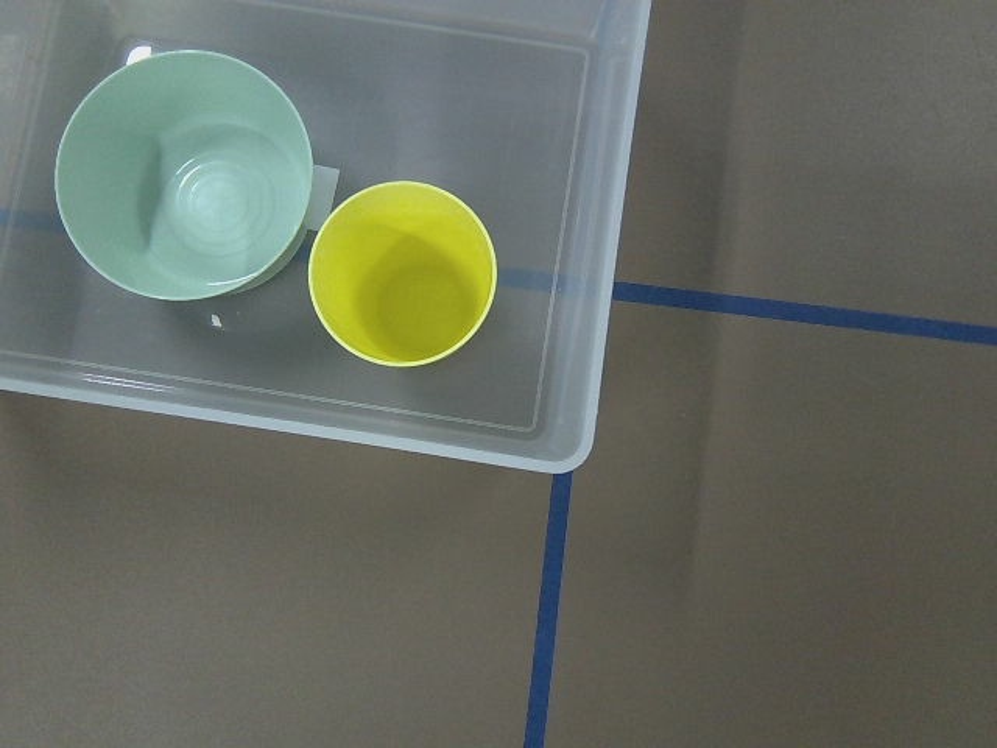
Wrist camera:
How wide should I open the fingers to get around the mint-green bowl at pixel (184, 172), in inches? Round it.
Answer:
Approx. 5 inches
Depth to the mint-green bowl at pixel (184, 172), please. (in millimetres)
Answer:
Approx. 378 millimetres
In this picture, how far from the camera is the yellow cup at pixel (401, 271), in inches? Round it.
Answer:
Approx. 14 inches
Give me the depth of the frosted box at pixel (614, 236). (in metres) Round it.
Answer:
Approx. 0.28 metres
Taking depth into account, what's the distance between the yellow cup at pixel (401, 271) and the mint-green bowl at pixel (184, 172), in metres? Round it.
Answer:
Approx. 0.13 metres
